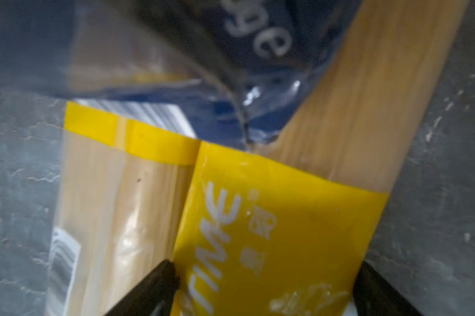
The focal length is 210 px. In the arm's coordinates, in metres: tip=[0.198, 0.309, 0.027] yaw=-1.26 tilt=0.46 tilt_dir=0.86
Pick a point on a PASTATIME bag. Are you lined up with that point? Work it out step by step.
PASTATIME bag: at (270, 222)
Going straight down, the gripper lands at: (263, 269)
Offset right in the picture: about 0.007 m
Offset up in the picture: about 0.029 m
Picture right, in the arm's axes = (cos(yaw), sin(yaw)) = (cos(-1.26), sin(-1.26)) = (0.306, -0.952)
Picture up, in the arm's axes = (-sin(yaw), cos(yaw)) = (0.952, 0.306)
Move = offset right * picture right + offset up * picture up = 0.007 * (0.306, -0.952) + 0.029 * (0.952, 0.306) = (0.030, 0.002) m
Goal = tip + move = (0.198, 0.309) + (0.030, 0.002) = (0.228, 0.311) m
Length of the move = sqrt(0.030^2 + 0.002^2) = 0.030 m
Lined up (within 0.02 m)? 0.030 >= 0.02, so no
